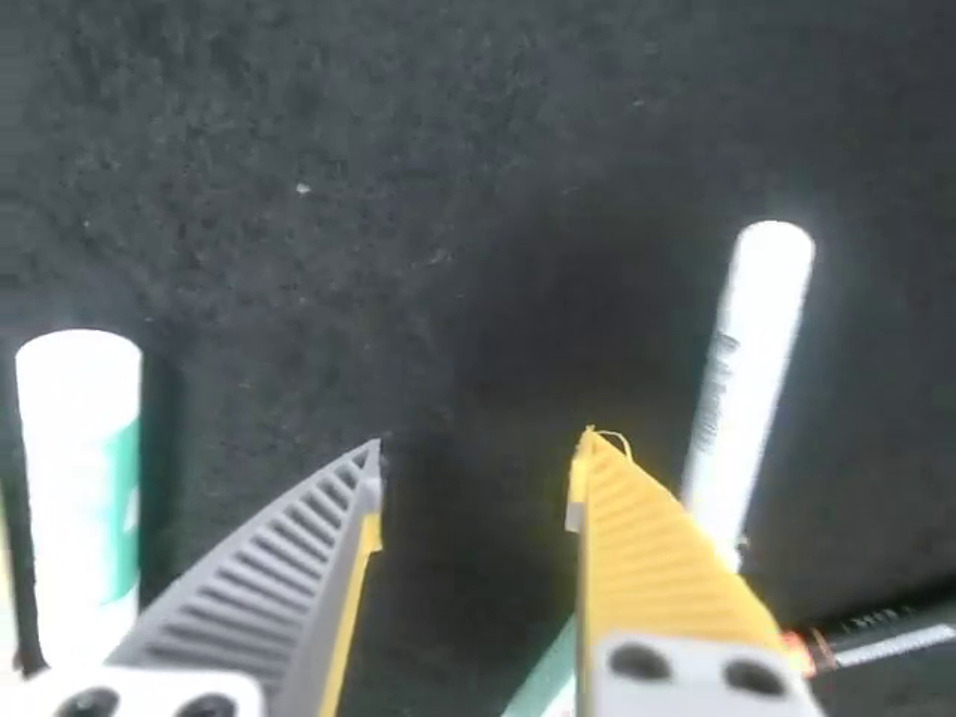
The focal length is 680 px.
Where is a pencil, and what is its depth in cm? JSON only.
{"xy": [883, 638], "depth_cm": 16.8}
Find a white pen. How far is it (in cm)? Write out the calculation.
Location: (755, 374)
Opposite edges: (704, 382), (778, 401)
Apparent size = √((778 - 704)² + (401 - 382)²) = 76 px
True size ≈ 1.6 cm
Distance = focal length × true size / apparent size = 680 × 1.6 / 76 = 14.3 cm
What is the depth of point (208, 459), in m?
0.155
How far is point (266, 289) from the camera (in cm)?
13.6
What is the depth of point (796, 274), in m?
0.130
